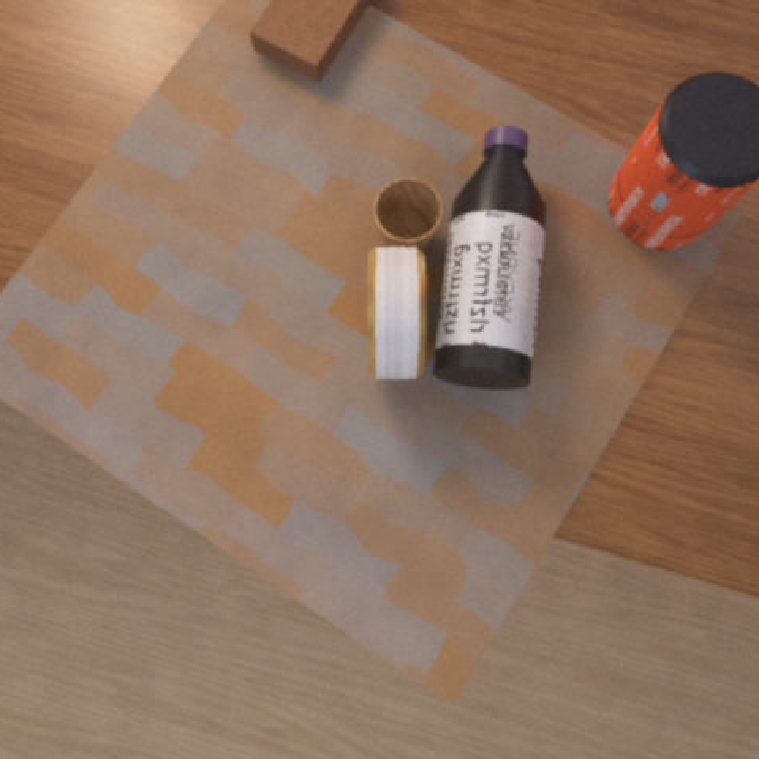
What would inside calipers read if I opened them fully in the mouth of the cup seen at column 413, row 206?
42 millimeters

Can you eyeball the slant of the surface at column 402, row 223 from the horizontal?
1°

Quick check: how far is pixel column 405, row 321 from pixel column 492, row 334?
57 millimeters

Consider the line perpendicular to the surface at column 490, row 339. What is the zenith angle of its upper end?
0°

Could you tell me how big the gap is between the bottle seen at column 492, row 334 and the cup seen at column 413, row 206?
8 millimeters

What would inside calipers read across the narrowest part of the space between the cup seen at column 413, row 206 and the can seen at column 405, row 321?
6 millimeters

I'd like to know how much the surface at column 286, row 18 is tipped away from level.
0°

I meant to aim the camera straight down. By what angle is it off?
11°

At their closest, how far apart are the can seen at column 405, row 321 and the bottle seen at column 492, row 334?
7 millimeters

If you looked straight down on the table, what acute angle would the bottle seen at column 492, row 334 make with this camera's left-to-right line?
83°

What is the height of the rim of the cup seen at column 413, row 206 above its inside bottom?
41 millimeters

